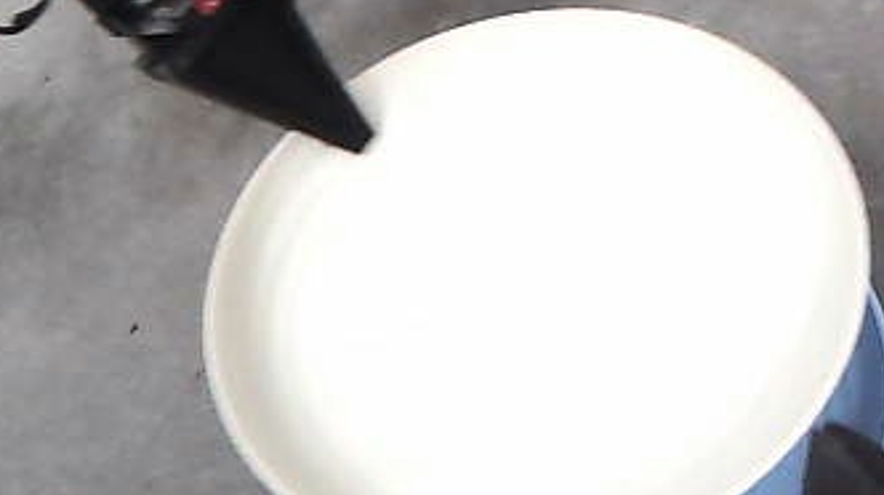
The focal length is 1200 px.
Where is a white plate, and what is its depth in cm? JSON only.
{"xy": [517, 339], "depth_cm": 37.3}
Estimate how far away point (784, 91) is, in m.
0.361
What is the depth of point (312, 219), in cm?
41.0
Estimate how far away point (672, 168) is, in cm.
37.7
